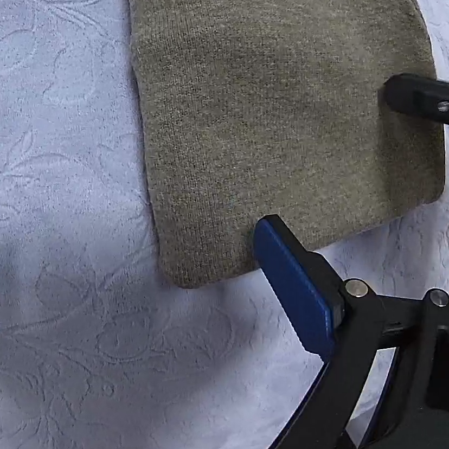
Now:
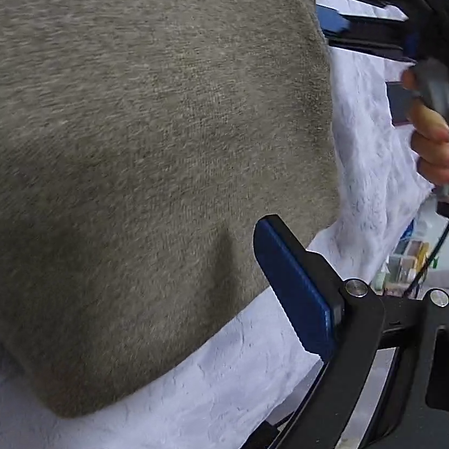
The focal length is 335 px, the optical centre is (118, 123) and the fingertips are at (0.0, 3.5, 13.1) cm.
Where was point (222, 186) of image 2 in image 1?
[338, 118]
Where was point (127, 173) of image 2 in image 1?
[262, 70]
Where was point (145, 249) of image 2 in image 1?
[273, 140]
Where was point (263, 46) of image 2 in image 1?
[370, 16]
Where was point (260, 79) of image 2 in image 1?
[368, 42]
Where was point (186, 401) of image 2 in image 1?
[283, 351]
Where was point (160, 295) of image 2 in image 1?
[281, 186]
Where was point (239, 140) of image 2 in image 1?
[353, 83]
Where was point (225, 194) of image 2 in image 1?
[341, 128]
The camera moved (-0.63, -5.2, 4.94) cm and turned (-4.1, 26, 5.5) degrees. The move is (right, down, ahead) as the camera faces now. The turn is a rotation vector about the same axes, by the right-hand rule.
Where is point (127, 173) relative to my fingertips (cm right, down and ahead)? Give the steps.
Same point in image 1: (262, 70)
Lens distortion: significant, but it mostly cancels in the depth
With the camera's turn undone = (262, 70) rotated by (4.1, -26, -5.5) degrees = (97, 44)
Disparity in y = 44 - 173 = -129 px
Pixels from centre = 44 - 123 = -79 px
Depth = (focal length * move down - pixels from centre * move ahead) / disparity = (335 * (-5.2) - (-79) * 4.94) / (-129) = (-1742 - (-390.26)) / (-129) = -1351.74 / (-129) = 10.5 cm
Right of the camera = (x - centre x) * depth / focal length = (127 - 118) * 10.5 / 335 = 0.3 cm
Down from the camera = (y - centre y) * depth / focal length = (173 - 123) * 10.5 / 335 = 1.6 cm
From the fingertips = (right, down, depth) - fingertips = (0.3, 1.6, 10.5) - (0.0, 3.5, 13.1) = (0.3, -1.9, -2.6) cm
If I closed now, would that point be between the fingertips? no
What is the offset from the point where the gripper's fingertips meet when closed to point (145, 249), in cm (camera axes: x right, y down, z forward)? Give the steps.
Same point in image 1: (273, 140)
Lens distortion: significant, but it mostly cancels in the depth
With the camera's turn undone = (273, 140) rotated by (4.1, -26, -5.5) degrees = (111, 109)
Disparity in y = 109 - 249 = -140 px
Pixels from centre = 109 - 123 = -14 px
Depth = (focal length * move down - pixels from centre * move ahead) / disparity = (335 * (-5.2) - (-14) * 4.94) / (-140) = (-1742 - (-69.16)) / (-140) = -1672.84 / (-140) = 11.9 cm
Right of the camera ≈ 1.0 cm
Down from the camera ≈ 4.7 cm
From the fingertips = (right, down, depth) - fingertips = (1.0, 4.7, 11.9) - (0.0, 3.5, 13.1) = (1.0, 1.2, -1.2) cm
If I closed now, would that point be between the fingertips? yes
